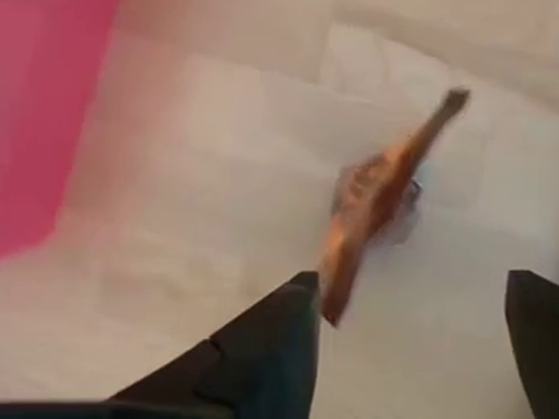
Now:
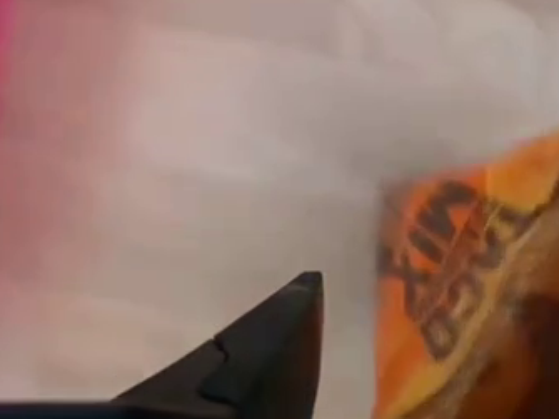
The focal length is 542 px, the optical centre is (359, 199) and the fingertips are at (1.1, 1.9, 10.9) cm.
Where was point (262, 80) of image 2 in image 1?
[270, 95]
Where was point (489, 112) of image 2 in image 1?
[415, 127]
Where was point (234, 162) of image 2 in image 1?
[248, 147]
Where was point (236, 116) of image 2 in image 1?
[251, 117]
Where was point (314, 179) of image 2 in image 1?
[299, 162]
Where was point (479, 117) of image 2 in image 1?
[408, 130]
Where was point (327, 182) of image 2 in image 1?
[307, 165]
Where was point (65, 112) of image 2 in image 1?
[139, 107]
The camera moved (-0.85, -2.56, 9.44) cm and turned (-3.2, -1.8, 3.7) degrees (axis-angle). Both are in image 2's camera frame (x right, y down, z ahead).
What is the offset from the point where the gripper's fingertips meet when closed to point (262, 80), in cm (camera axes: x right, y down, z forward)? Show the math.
Match in image 1: (270, 95)
Lens distortion: small
Corrected for the turn = (270, 95) rotated by (3.2, 1.8, -3.7) degrees = (279, 69)
Parallax in x = 279 - 262 = 17 px
Pixels from centre = 279 - 359 = -80 px
Depth = (focal length × move right - pixels from centre × move ahead) / parallax = (542 × (-0.85) - (-80) × 9.44) / 17 = (-460.7 - (-755.2)) / 17 = 294.5 / 17 = 17.3 cm
Right of the camera = (x - centre x) × depth / focal length = (262 - 359) × 17.3 / 542 = -3.1 cm
Down from the camera = (y - centre y) × depth / focal length = (80 - 199) × 17.3 / 542 = -3.8 cm
From the fingertips = (right, down, depth) - fingertips = (-3.1, -3.8, 17.3) - (1.1, 1.9, 10.9) = (-4.2, -5.7, 6.4) cm
Would the fingertips close on that exact spot? no
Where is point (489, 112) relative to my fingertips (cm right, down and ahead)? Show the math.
Match in image 1: (415, 127)
Lens distortion: small
Corrected for the turn = (415, 127) rotated by (3.2, 1.8, -3.7) degrees = (427, 92)
Parallax in x = 427 - 489 = -62 px
Pixels from centre = 427 - 359 = 68 px
Depth = (focal length × move right - pixels from centre × move ahead) / parallax = (542 × (-0.85) - 68 × 9.44) / (-62) = (-460.7 - 641.92) / (-62) = -1102.62 / (-62) = 17.8 cm
Right of the camera = (x - centre x) × depth / focal length = (489 - 359) × 17.8 / 542 = 4.3 cm
Down from the camera = (y - centre y) × depth / focal length = (112 - 199) × 17.8 / 542 = -2.9 cm
From the fingertips = (right, down, depth) - fingertips = (4.3, -2.9, 17.8) - (1.1, 1.9, 10.9) = (3.2, -4.8, 6.9) cm
Would the fingertips close on that exact spot? no
